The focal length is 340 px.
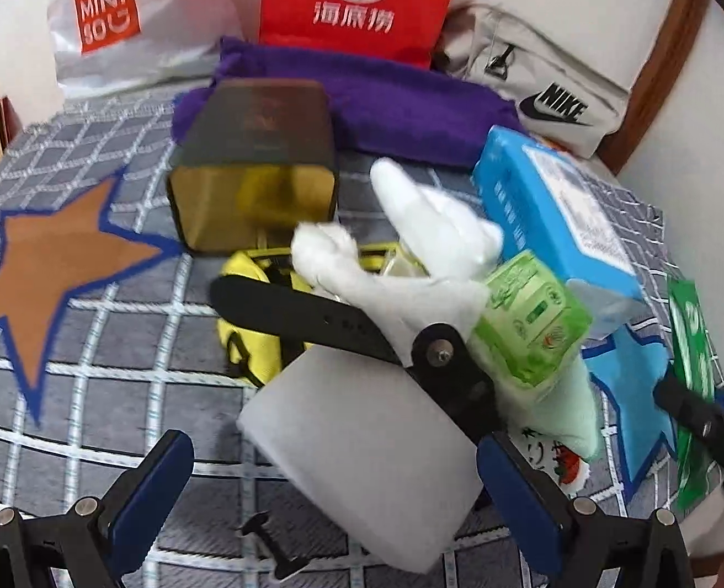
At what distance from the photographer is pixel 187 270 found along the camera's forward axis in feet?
0.54

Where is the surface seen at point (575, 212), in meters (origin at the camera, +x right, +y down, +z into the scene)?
(0.142, -0.059, 0.189)

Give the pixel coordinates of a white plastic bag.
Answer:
(131, 26)

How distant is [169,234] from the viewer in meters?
0.17

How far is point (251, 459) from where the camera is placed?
119mm

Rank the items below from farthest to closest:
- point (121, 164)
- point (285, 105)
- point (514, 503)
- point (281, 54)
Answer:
point (281, 54), point (121, 164), point (285, 105), point (514, 503)

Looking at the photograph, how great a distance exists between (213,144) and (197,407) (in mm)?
119

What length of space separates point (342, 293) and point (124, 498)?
0.10 m

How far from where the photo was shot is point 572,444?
0.14 metres

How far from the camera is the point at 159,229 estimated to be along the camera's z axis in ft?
0.58

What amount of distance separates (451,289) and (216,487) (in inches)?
4.77

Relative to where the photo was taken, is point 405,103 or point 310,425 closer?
point 310,425

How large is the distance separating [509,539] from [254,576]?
0.12 m

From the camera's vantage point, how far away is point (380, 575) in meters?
0.10

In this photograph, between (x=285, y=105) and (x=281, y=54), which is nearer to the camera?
(x=285, y=105)

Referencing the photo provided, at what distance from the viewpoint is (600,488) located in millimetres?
143

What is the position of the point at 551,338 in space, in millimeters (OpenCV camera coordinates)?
(84, 17, 132)

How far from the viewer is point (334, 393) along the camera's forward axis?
0.339 ft
